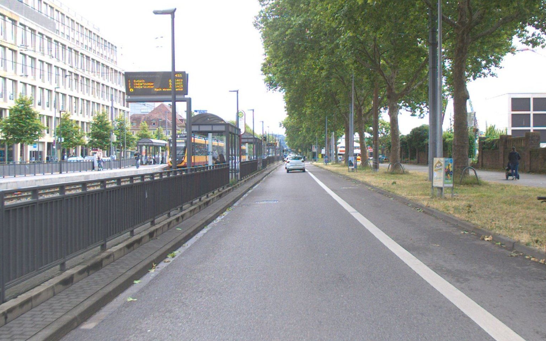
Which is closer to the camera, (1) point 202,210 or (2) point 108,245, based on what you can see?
(2) point 108,245

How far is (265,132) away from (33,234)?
201 ft

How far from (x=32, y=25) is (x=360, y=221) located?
78740mm

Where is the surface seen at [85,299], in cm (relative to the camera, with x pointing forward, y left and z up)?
(591, 190, -125)

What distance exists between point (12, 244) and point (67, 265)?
1406mm

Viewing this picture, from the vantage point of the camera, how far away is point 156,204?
10.9m

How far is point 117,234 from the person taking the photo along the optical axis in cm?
853

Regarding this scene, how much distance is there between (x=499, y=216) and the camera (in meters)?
12.6

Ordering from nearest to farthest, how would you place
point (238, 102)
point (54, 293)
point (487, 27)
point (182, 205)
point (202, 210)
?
point (54, 293)
point (182, 205)
point (202, 210)
point (487, 27)
point (238, 102)

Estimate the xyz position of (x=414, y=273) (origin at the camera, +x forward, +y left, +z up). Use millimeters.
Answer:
(7322, -1828, -1269)

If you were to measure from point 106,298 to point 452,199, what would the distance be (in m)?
12.4

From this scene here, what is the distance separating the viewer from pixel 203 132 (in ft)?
88.7

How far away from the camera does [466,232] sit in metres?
10.8

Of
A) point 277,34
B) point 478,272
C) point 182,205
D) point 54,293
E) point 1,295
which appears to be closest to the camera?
point 1,295

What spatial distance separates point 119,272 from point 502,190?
15.7 m

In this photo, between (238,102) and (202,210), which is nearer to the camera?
(202,210)

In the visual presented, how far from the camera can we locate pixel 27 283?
5.72 metres

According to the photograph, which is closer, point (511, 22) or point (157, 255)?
point (157, 255)

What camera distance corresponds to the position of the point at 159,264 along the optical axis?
8237 millimetres

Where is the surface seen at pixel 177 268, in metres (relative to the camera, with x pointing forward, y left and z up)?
(8.01, 1.31, -1.29)

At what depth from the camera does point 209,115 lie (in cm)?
2432

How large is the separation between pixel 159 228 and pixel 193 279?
11.4 feet

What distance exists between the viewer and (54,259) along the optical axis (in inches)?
245
